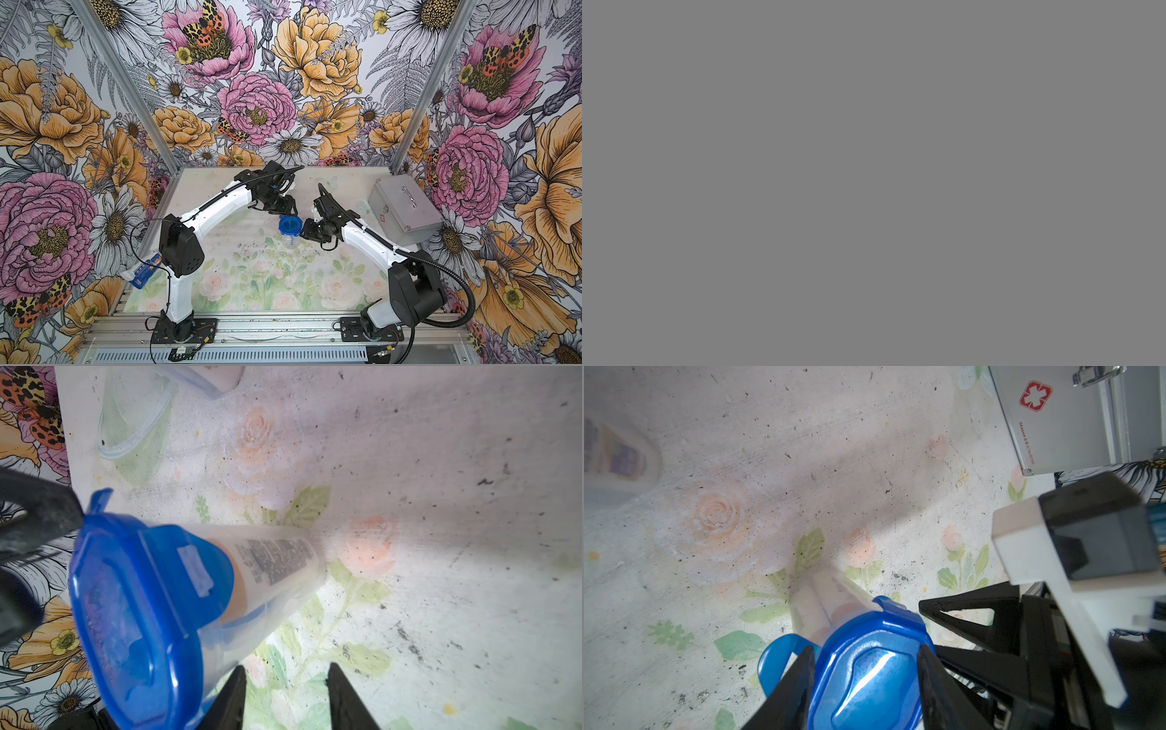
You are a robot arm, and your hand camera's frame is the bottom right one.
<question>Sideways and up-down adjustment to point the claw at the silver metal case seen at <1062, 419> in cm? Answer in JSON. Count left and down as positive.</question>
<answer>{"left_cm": -28.0, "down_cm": -10.2}</answer>
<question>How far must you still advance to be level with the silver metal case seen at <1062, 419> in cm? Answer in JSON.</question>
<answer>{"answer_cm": 27.3}</answer>
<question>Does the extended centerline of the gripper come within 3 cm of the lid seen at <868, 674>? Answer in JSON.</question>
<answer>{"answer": true}</answer>
